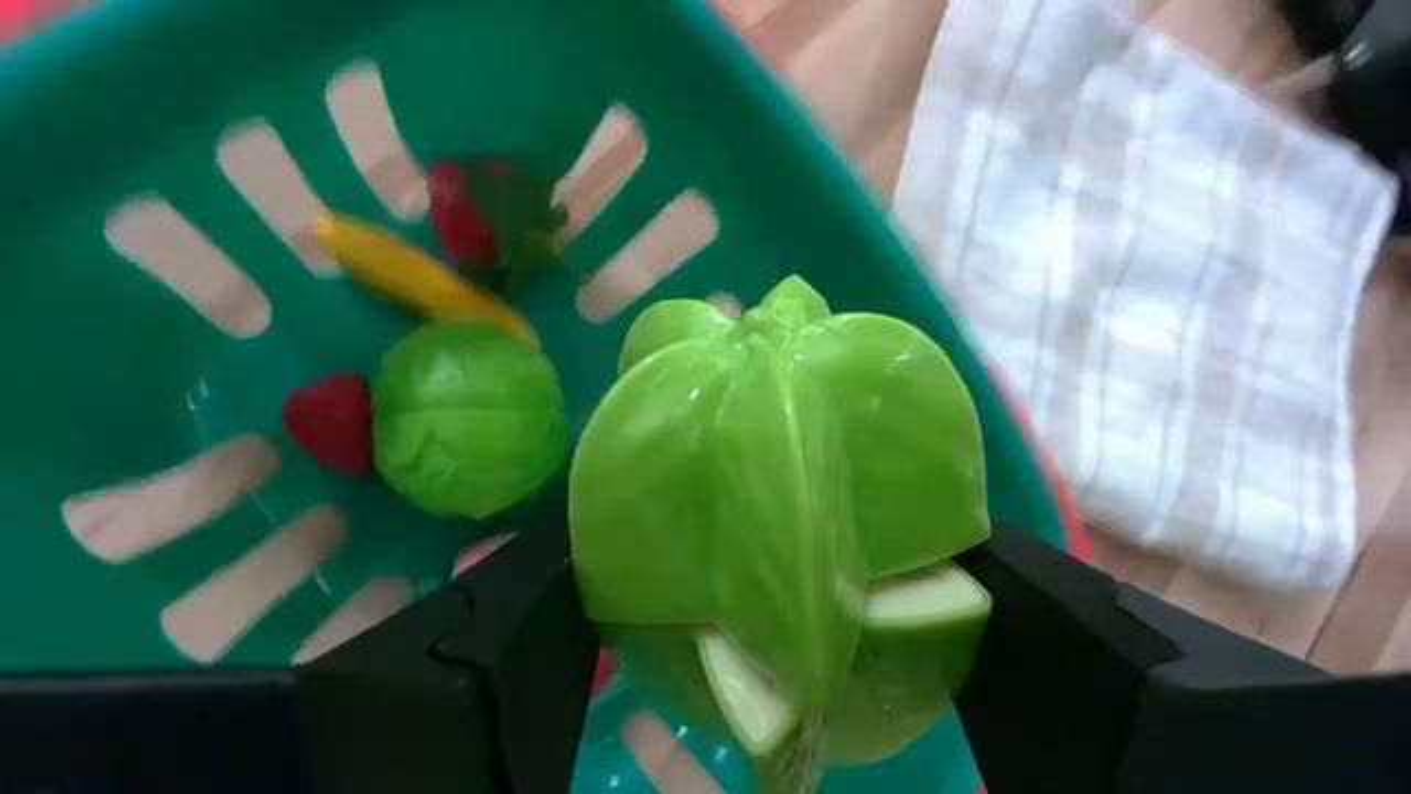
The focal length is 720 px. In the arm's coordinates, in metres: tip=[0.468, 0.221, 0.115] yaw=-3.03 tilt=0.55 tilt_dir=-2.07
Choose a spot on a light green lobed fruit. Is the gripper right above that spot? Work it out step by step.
Light green lobed fruit: pixel (770, 508)
Spot straight below the gripper: (776, 528)
Gap right in the image ≈ -0.015 m
Gap up in the image ≈ 0.005 m
Image right, in the arm's axes = (cos(yaw), sin(yaw)) = (cos(-3.03), sin(-3.03)) = (-0.994, -0.111)
Image up, in the arm's axes = (-sin(yaw), cos(yaw)) = (0.111, -0.994)
Move = gap right × image right + gap up × image up = -0.015 × (-0.994, -0.111) + 0.005 × (0.111, -0.994) = (0.015, -0.003) m
Goal = tip + move = (0.468, 0.221) + (0.015, -0.003) = (0.483, 0.218) m
Length of the move = √(0.015² + (-0.003)²) = 0.015 m
Lined up (within 0.02 m)? 0.015 < 0.02, so yes
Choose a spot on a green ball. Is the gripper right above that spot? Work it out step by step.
Green ball: pixel (470, 420)
Spot straight below the gripper: (776, 528)
Gap right in the image ≈ -0.044 m
Gap up in the image ≈ 0.021 m
Image right, in the arm's axes = (cos(yaw), sin(yaw)) = (cos(-3.03), sin(-3.03)) = (-0.994, -0.111)
Image up, in the arm's axes = (-sin(yaw), cos(yaw)) = (0.111, -0.994)
Move = gap right × image right + gap up × image up = -0.044 × (-0.994, -0.111) + 0.021 × (0.111, -0.994) = (0.046, -0.016) m
Goal = tip + move = (0.468, 0.221) + (0.046, -0.016) = (0.514, 0.205) m
Length of the move = √(0.046² + (-0.016)²) = 0.049 m
Lined up (within 0.02 m)? 0.049 ≥ 0.02, so no
